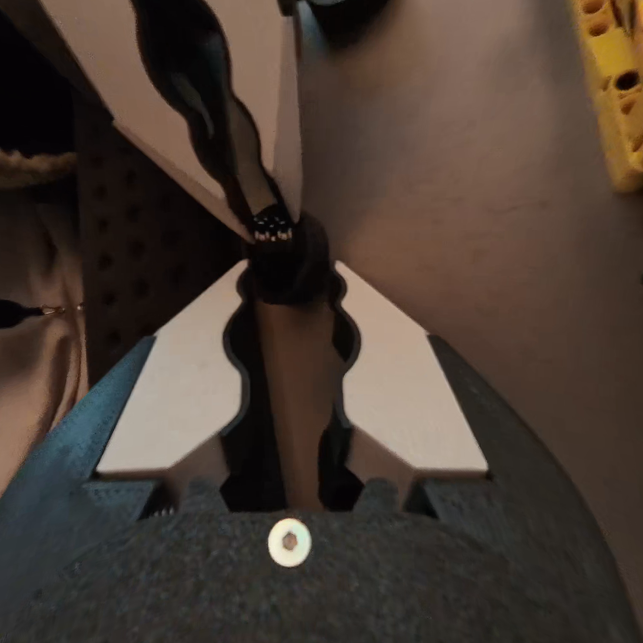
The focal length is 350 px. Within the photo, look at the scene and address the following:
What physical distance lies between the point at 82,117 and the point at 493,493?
272 millimetres

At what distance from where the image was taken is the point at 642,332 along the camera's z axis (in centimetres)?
11.3

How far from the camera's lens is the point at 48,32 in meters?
0.096

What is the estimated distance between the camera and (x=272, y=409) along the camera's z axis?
16.7 cm

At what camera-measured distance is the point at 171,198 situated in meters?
0.171

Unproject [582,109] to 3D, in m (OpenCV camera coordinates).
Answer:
(0.086, -0.070, 0.119)

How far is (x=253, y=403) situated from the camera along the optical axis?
0.160 meters

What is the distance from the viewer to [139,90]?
0.104 metres

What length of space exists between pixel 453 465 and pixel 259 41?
12.3 cm

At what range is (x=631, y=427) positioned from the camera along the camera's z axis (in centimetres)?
11.5

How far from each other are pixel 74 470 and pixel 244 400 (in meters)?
0.033

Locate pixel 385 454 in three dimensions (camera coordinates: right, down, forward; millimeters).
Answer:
(11, 24, 68)

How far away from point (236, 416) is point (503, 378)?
9.8 centimetres

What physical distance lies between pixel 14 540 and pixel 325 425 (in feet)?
0.376

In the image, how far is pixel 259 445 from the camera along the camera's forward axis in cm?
15.7

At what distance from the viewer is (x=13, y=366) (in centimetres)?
24.1

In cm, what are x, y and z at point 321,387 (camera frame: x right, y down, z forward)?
(-0.1, 2.9, 15.7)

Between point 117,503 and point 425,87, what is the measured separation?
0.550ft
